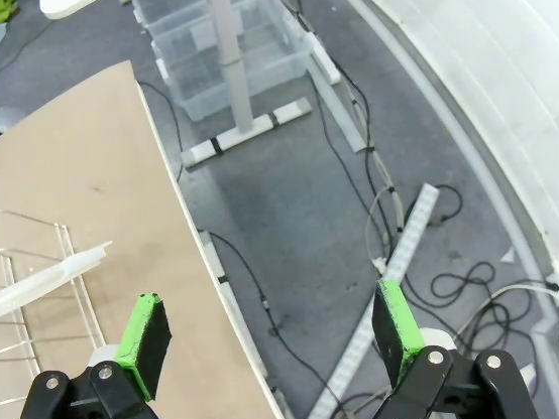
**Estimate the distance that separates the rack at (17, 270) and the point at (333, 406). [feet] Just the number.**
3.8

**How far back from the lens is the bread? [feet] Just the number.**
no bread in this image

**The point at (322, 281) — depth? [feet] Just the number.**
4.3

